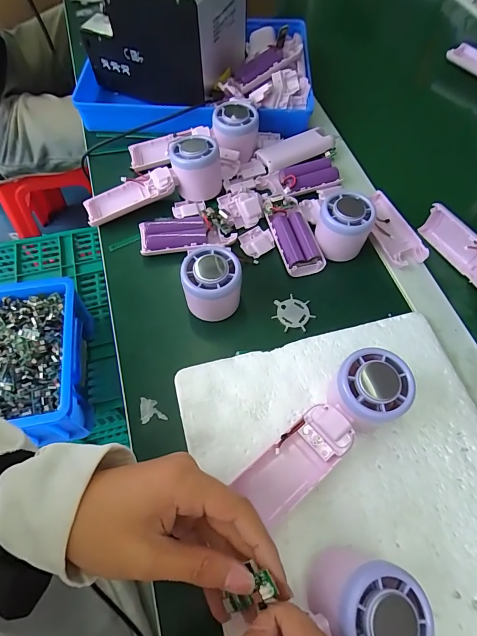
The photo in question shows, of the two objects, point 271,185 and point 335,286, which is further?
point 271,185

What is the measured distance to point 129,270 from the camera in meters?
0.411

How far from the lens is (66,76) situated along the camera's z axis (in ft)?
3.286

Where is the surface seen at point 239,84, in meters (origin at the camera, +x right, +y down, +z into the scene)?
(0.001, -0.308, 0.486)

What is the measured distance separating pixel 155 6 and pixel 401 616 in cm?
58.4

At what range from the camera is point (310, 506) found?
28.4 centimetres

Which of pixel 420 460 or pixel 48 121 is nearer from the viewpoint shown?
pixel 420 460

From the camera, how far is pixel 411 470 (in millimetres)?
297

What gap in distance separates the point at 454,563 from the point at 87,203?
1.586 feet

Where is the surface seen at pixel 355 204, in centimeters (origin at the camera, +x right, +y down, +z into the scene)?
(12.0, -11.7, 38.0)

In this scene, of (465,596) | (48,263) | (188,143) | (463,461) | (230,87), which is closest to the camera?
(465,596)

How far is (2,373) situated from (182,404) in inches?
16.79

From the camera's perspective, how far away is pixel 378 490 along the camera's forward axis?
290 millimetres

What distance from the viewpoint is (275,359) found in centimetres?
34.2

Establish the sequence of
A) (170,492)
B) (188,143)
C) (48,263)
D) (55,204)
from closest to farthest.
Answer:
(170,492)
(188,143)
(48,263)
(55,204)

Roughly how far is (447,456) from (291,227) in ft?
0.874

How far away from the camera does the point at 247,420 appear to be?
1.037 ft

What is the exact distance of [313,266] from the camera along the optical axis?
1.291 feet

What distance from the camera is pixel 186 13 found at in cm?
39.9

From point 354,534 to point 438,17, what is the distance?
1099mm

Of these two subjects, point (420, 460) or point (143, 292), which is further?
point (143, 292)

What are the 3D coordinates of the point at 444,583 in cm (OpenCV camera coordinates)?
(14.6, 18.8, 26.1)

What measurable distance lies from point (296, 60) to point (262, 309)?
0.368 meters
